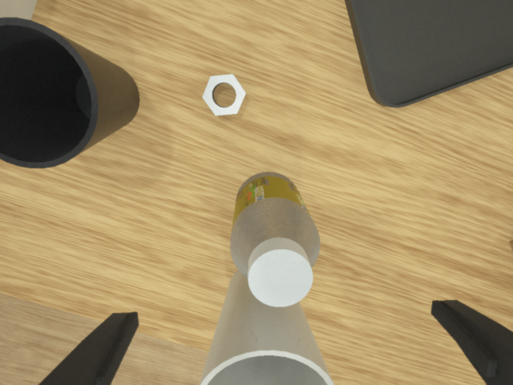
Question: Robot, how far are your fingertips from the nut? Tell me briefly.
Answer: Approximately 17.0 cm.

Question: Is the cup near (262, 336) on the gripper's line, within 5 cm? Reply YES or NO.
Answer: NO

Question: Along the approach direction, how far must the gripper still advance to reach the cup near (262, 336)? Tell me briefly.
Answer: Looks like 6.8 cm.

Question: What's the forward offset of the bottle from the fingertips along the tool axis? Tell me briefly.
Answer: 6.8 cm or so.

Question: Please estimate the fingertips' distance from the point at (378, 275). Tell me briefly.
Answer: About 21.4 cm.

Question: what correction lines the end effector up with the cup near (56, 95)? horizontal and vertical
Answer in a sentence.
Answer: The move is 13.1 cm to the left and 6.1 cm up.

Question: Along the tool's up/down axis, how far is the point at (74, 137) from the gripper's pointing line? Tell me briefly.
Answer: 3.6 cm up.

